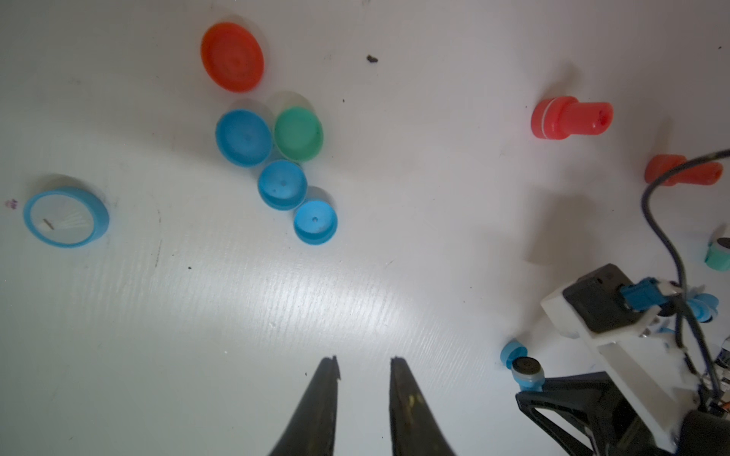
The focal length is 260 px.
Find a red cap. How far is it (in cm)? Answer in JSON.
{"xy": [231, 57], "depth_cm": 12.1}
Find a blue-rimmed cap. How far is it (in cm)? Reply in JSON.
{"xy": [65, 217], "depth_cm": 11.7}
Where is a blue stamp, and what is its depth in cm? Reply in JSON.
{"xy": [525, 369], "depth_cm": 24.3}
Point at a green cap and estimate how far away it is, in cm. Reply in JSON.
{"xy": [299, 134], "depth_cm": 13.8}
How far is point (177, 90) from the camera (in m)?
0.12
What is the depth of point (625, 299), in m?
0.17
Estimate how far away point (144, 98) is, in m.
0.12
